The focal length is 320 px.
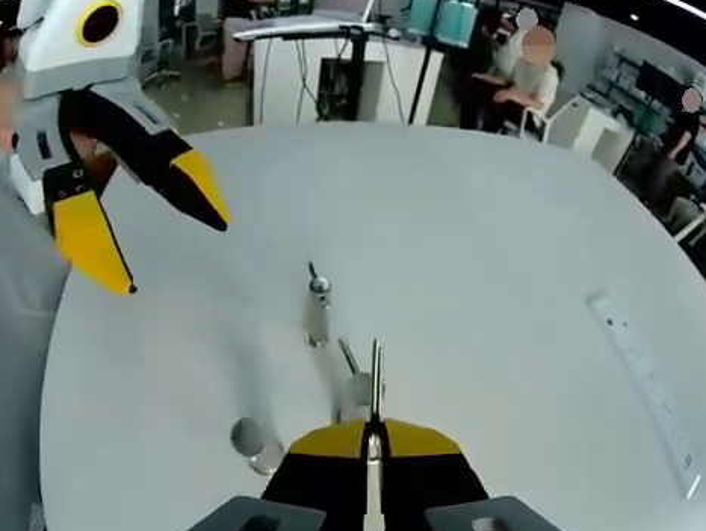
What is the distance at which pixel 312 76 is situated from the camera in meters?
1.68

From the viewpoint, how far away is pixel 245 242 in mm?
301

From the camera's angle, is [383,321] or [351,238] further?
[351,238]

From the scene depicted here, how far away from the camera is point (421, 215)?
0.37 m

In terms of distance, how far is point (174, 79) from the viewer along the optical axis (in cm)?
330.1

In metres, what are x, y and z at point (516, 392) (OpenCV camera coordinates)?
(0.134, 0.103, 0.224)

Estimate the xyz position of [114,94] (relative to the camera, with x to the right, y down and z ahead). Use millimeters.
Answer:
(-142, -104, 131)

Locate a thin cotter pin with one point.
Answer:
[375,375]

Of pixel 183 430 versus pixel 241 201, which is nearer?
pixel 183 430

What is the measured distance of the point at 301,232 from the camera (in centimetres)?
32.1

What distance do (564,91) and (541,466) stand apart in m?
3.15

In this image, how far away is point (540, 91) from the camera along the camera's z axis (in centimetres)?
177.2

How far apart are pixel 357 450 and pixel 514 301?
0.872 ft

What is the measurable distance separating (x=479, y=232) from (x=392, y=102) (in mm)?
1896

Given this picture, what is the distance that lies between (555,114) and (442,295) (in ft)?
8.40

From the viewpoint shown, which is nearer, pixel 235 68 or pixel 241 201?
pixel 241 201

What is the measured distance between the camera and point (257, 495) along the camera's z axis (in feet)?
0.51

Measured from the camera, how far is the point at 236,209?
0.34 m
